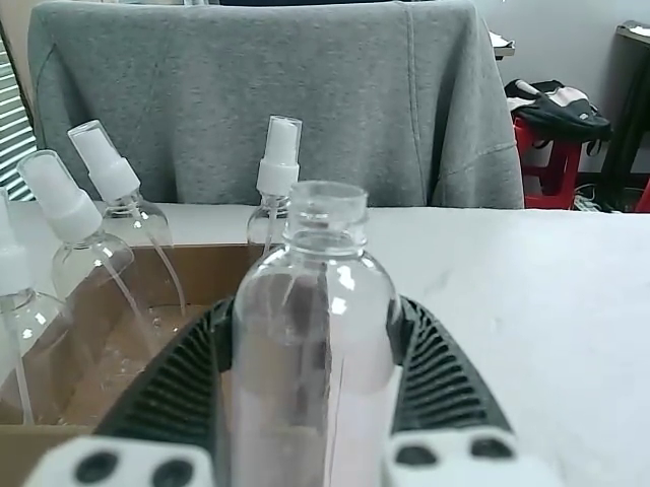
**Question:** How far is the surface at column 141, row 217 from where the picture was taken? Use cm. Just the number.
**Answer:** 26.8

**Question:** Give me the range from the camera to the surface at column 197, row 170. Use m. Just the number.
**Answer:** 0.529

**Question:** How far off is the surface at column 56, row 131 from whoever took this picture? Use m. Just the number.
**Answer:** 0.531

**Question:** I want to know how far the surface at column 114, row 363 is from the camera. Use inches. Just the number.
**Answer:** 11.7

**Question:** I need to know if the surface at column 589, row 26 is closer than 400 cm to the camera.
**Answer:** yes

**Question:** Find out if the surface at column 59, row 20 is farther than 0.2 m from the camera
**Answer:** yes

